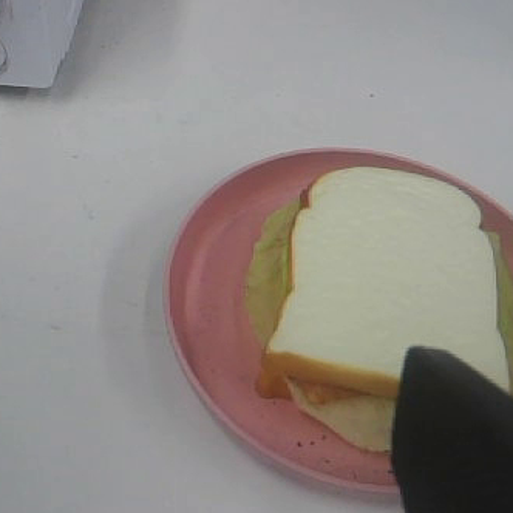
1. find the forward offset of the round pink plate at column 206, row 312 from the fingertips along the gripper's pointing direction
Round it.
Roughly 11 in.
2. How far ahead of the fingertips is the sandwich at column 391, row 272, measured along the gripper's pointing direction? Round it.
Roughly 9 in.
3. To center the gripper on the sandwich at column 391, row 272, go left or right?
Right.
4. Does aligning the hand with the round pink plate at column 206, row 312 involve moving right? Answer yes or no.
Yes.
